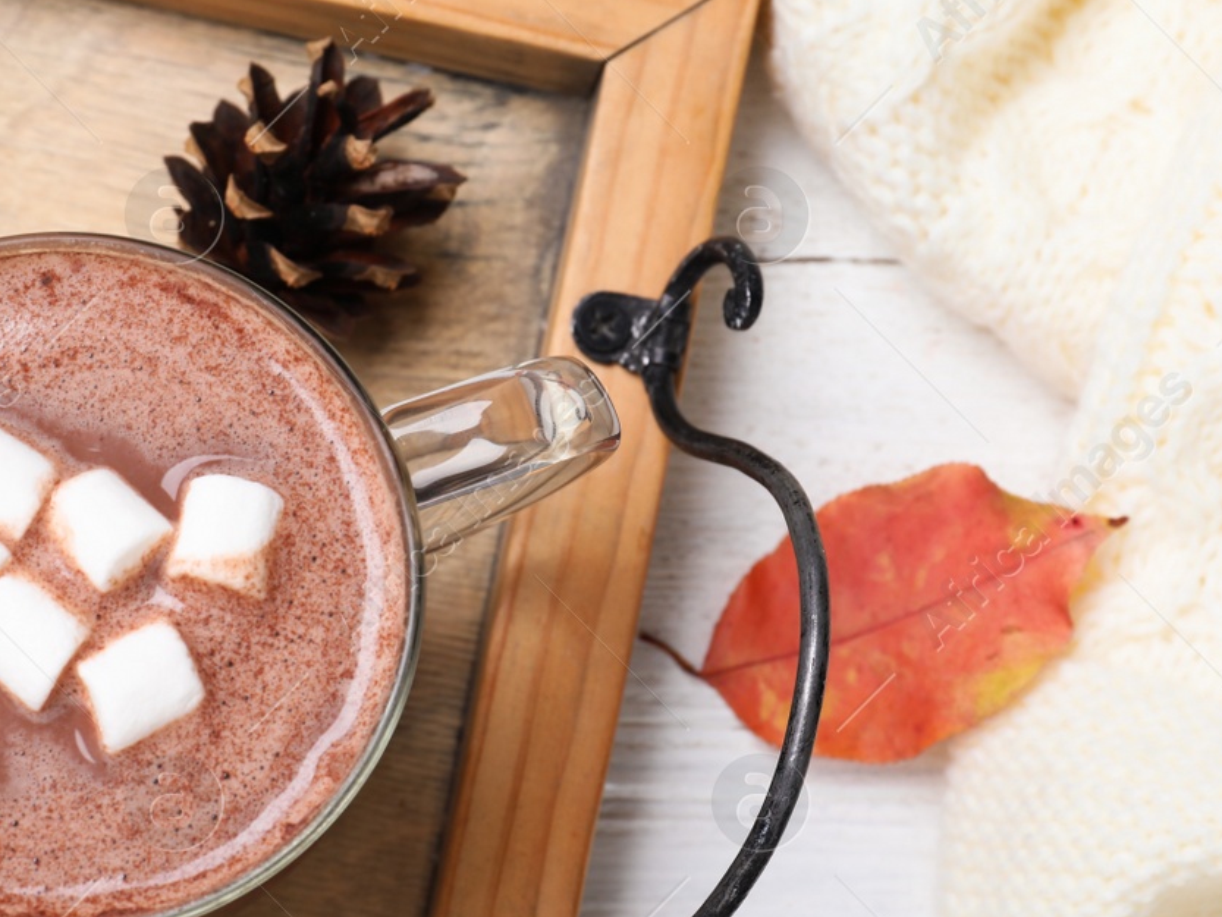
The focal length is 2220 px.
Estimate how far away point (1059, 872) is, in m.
0.333
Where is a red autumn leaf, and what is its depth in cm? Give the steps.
Pixel: (913, 611)
Endpoints: (725, 694), (1120, 521)
Apparent size = √((1120 − 725)² + (694 − 521)²) = 431 px
Physical size ≈ 6.7 cm
Depth = focal length × physical size / apparent size = 2220 × 6.7 / 431 = 34.5 cm
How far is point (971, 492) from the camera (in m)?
0.347
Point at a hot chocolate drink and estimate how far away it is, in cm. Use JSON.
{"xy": [63, 584], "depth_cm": 27.5}
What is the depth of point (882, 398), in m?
0.360
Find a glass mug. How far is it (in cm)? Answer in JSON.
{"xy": [421, 471], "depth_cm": 29.6}
